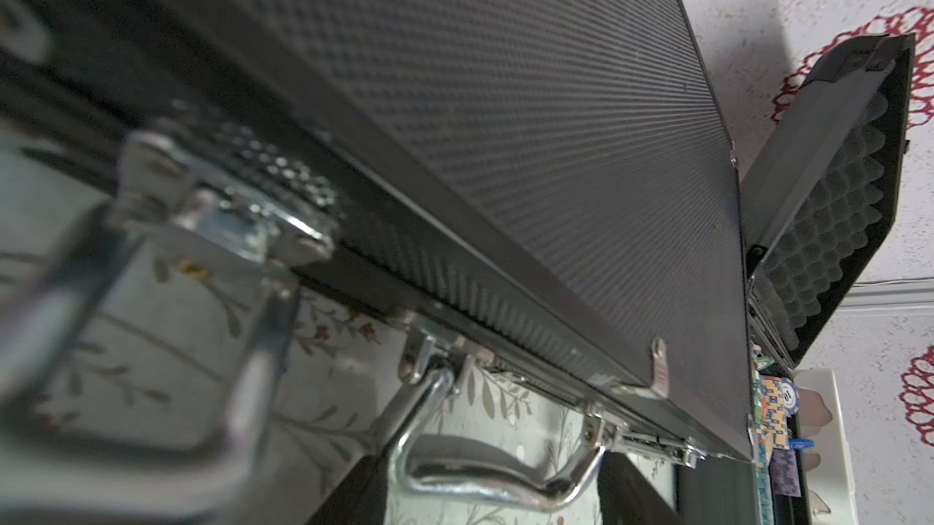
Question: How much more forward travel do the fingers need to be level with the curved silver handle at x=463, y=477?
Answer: 0.012 meters more.

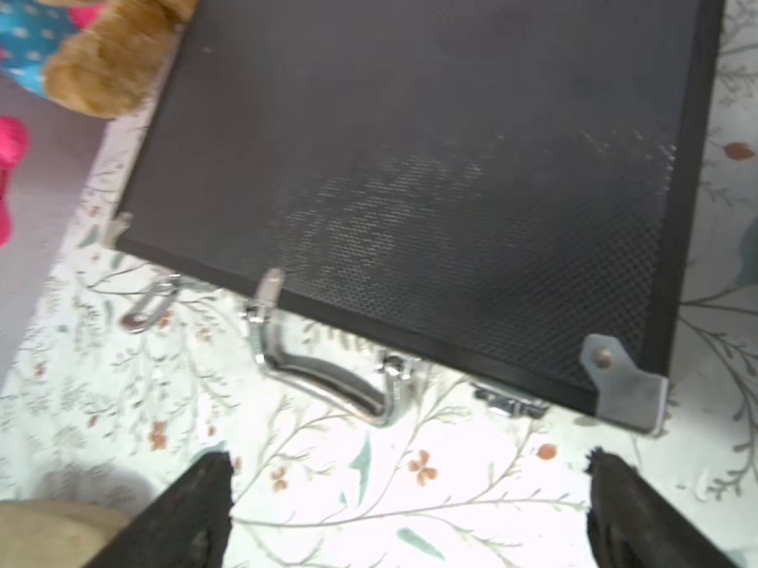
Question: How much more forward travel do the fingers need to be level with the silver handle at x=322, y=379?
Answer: 0.112 meters more.

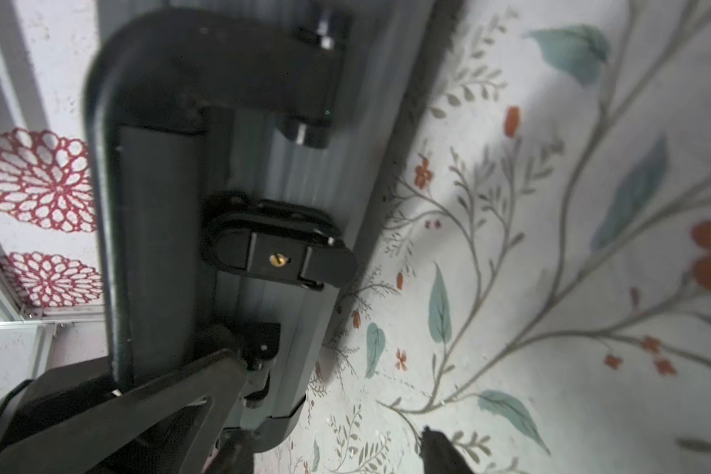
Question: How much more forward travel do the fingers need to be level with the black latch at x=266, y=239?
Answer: 0.053 meters more.

